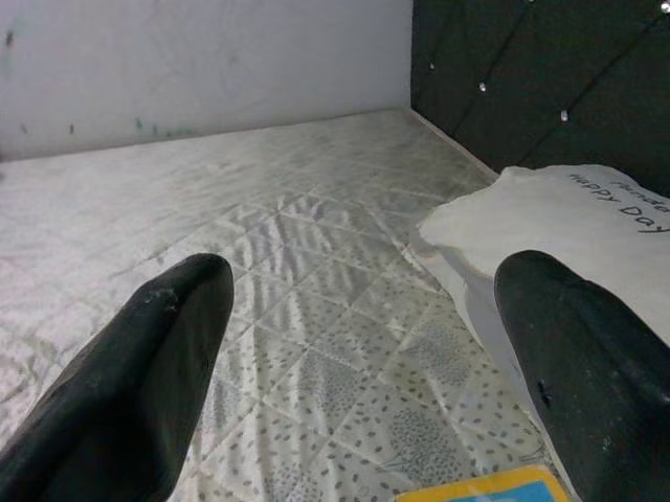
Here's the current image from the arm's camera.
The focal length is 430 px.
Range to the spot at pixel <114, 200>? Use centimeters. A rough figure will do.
Somewhere near 96 cm.
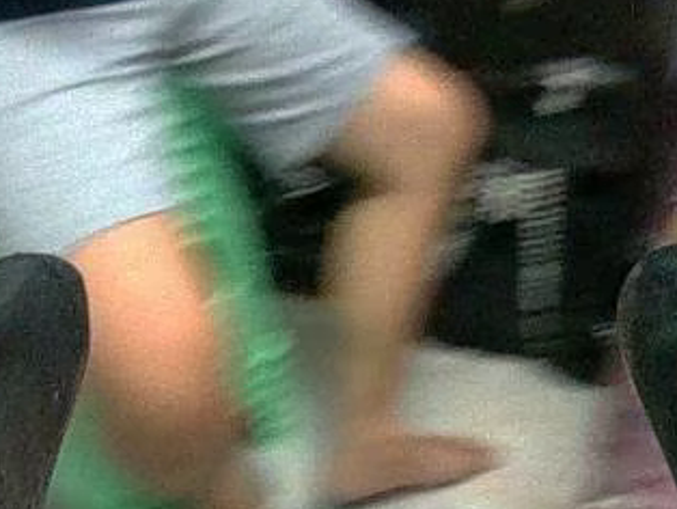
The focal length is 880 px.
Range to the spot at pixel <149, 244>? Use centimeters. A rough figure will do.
Somewhere near 60 cm.
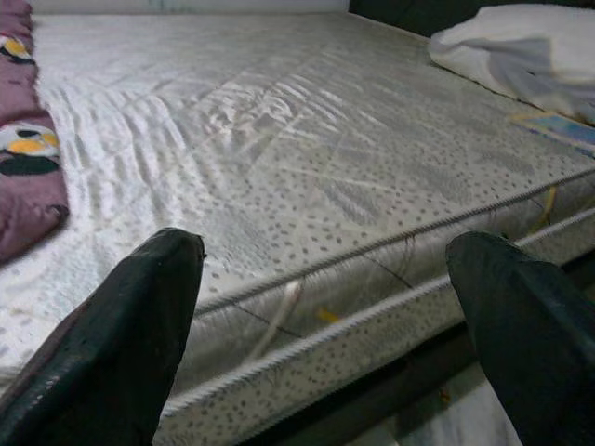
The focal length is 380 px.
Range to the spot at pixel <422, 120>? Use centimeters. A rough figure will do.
Somewhere near 71 cm.
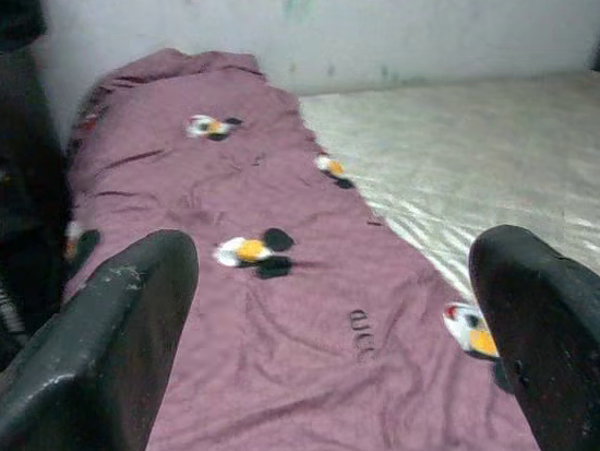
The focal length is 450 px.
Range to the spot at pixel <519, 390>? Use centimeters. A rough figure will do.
Somewhere near 8 cm.
